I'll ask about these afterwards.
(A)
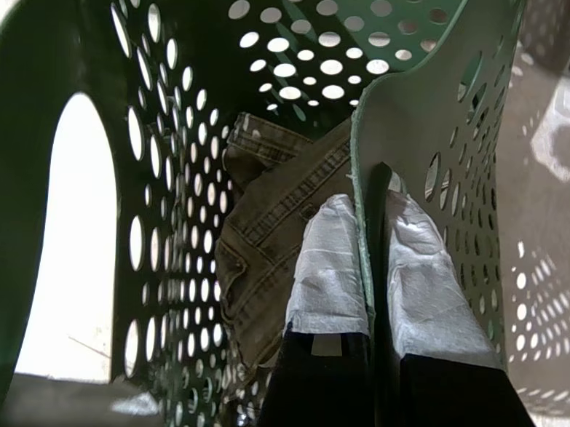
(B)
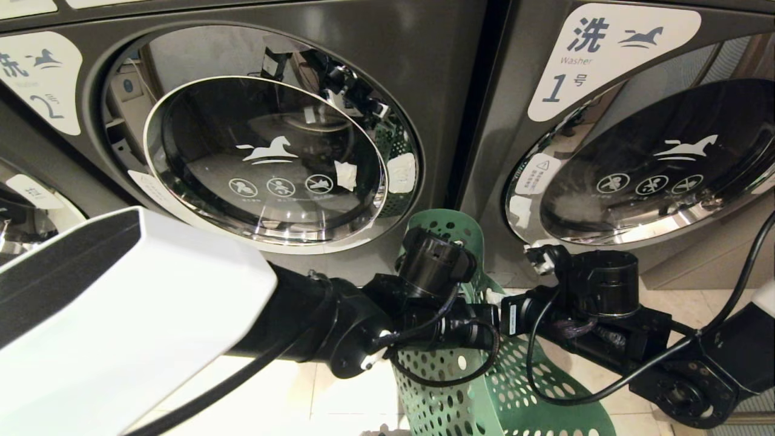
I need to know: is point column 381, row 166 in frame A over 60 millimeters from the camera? yes
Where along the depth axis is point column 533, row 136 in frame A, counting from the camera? Looks like 555 millimeters.
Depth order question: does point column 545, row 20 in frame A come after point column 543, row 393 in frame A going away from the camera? no
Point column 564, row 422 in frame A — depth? The depth is 536 millimeters.
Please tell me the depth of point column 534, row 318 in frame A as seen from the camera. Around 560 millimeters.
